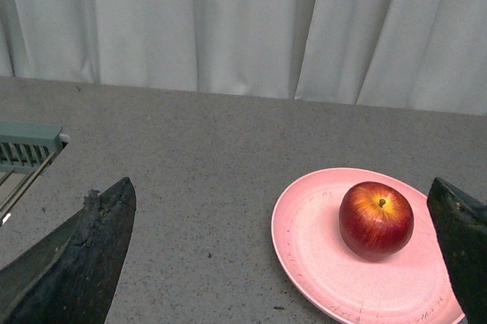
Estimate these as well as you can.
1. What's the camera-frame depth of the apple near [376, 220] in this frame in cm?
The camera is 37 cm from the apple near [376, 220].
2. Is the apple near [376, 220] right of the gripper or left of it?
Looks like right.
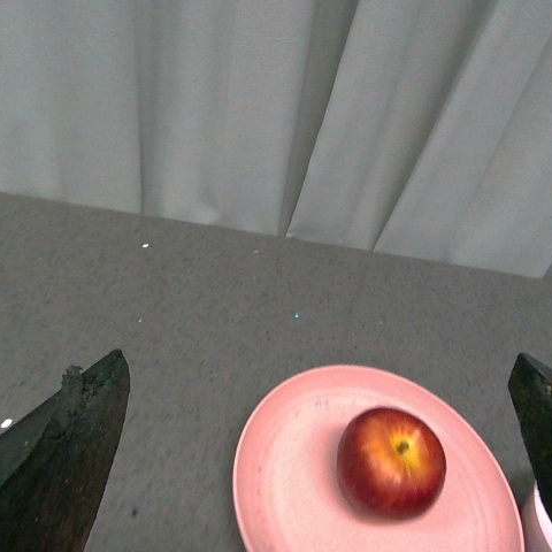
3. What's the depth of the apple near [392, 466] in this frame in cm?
The camera is 32 cm from the apple near [392, 466].
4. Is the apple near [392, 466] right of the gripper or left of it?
Looks like right.
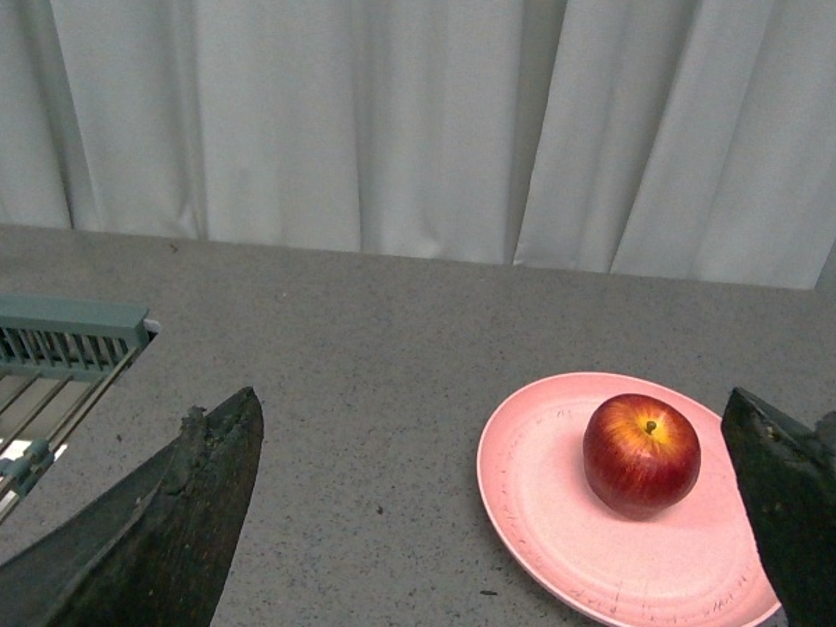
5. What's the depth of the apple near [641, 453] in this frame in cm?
The camera is 37 cm from the apple near [641, 453].
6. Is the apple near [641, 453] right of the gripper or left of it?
Looks like right.
